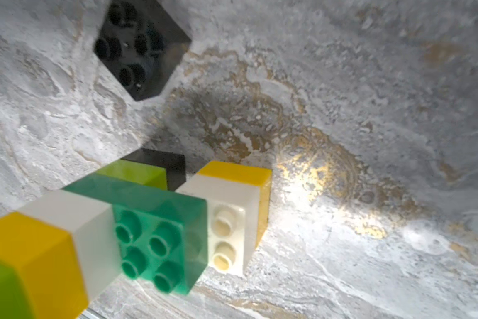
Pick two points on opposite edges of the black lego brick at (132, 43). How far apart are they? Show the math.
Real span ≈ 3.6 cm
Endpoints: (106, 66), (167, 14)
Span in the image = sqrt((167 - 106)^2 + (66 - 14)^2) = 80 px
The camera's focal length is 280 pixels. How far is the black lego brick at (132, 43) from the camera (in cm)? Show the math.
Depth = focal length * real span / span in the image = 280 * 3.6 / 80 = 12.6 cm
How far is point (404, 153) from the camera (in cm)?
10.6
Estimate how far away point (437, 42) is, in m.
0.091
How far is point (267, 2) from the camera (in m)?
0.109
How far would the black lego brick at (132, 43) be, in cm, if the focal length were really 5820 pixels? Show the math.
Depth = focal length * real span / span in the image = 5820 * 3.6 / 80 = 261.9 cm
